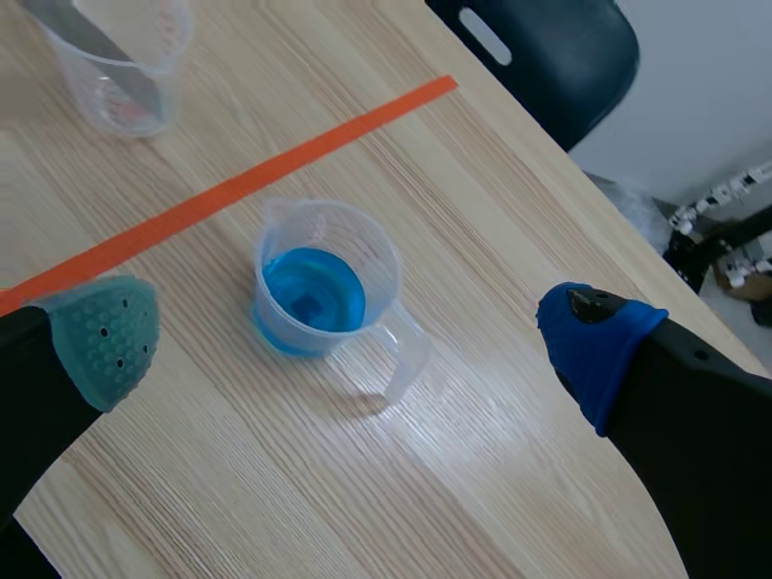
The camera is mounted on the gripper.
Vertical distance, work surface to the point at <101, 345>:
23.9 cm
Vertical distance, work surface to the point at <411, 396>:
0.0 cm
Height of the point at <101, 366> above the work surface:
23.7 cm
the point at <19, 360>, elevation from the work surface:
25.1 cm
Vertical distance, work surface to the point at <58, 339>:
24.7 cm
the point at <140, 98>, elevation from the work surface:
5.5 cm
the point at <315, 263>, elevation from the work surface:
2.9 cm
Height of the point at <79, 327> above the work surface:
24.4 cm
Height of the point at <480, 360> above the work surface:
0.0 cm
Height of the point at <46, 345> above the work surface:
24.8 cm
